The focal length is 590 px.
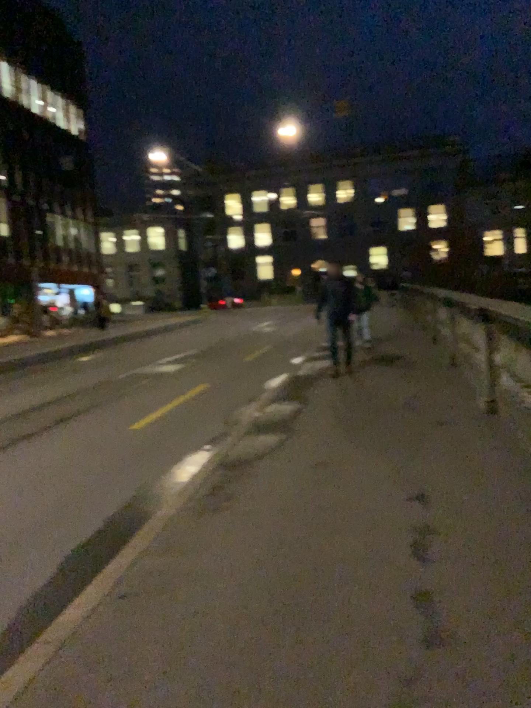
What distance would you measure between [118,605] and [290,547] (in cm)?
99

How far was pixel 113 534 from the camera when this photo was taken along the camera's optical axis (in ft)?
13.4

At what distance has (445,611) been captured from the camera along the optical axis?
8.50 feet

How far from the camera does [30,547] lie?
4.02 meters

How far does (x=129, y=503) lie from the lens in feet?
15.4

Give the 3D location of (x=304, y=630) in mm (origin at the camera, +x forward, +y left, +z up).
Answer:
(2588, -174, -1240)

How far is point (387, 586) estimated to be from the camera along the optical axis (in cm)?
286

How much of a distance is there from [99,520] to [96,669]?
2.01m

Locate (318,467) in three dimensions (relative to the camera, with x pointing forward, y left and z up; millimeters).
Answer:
(4902, -444, -1001)

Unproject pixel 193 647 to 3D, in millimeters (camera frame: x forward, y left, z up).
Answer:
(2557, 305, -1296)

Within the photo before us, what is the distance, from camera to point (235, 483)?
4.72m

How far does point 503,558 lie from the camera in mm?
2979

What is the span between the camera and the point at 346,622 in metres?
2.61

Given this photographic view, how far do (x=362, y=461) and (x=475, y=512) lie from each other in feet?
4.58

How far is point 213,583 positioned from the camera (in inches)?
122
